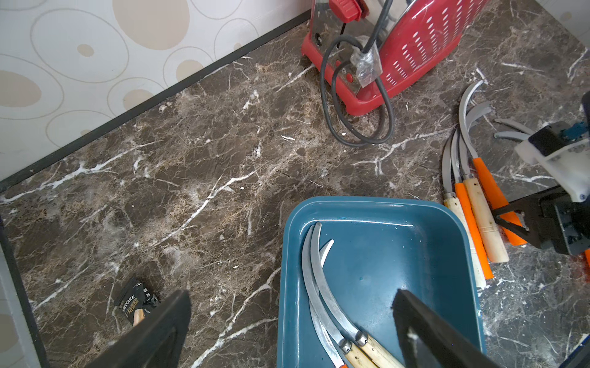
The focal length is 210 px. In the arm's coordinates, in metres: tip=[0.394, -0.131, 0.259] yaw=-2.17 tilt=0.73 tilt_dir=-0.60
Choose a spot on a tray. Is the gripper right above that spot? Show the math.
Tray: at (400, 240)
Where the gripper would land: (292, 260)
Gap right in the image ≈ 0.177 m
Gap up in the image ≈ 0.024 m
Image right, in the arm's axes = (cos(yaw), sin(yaw)) = (cos(-2.17), sin(-2.17)) = (-0.564, -0.826)
Image up, in the arm's axes = (-sin(yaw), cos(yaw)) = (0.826, -0.564)
Move = gap right × image right + gap up × image up = 0.177 × (-0.564, -0.826) + 0.024 × (0.826, -0.564) = (-0.080, -0.160) m
Goal = tip + move = (0.394, -0.131) + (-0.080, -0.160) = (0.314, -0.291) m
Length of the move = √((-0.080)² + (-0.160)²) = 0.179 m
Lined up (within 0.02 m)? 0.179 ≥ 0.02, so no
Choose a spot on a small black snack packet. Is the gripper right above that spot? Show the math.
Small black snack packet: at (136, 298)
Where the gripper would land: (292, 260)
Gap right in the image ≈ -0.228 m
Gap up in the image ≈ -0.049 m
Image right, in the arm's axes = (cos(yaw), sin(yaw)) = (cos(-2.17), sin(-2.17)) = (-0.564, -0.826)
Image up, in the arm's axes = (-sin(yaw), cos(yaw)) = (0.826, -0.564)
Move = gap right × image right + gap up × image up = -0.228 × (-0.564, -0.826) + (-0.049) × (0.826, -0.564) = (0.088, 0.216) m
Goal = tip + move = (0.394, -0.131) + (0.088, 0.216) = (0.482, 0.085) m
Length of the move = √(0.088² + 0.216²) = 0.233 m
Lined up (within 0.02 m)? 0.233 ≥ 0.02, so no
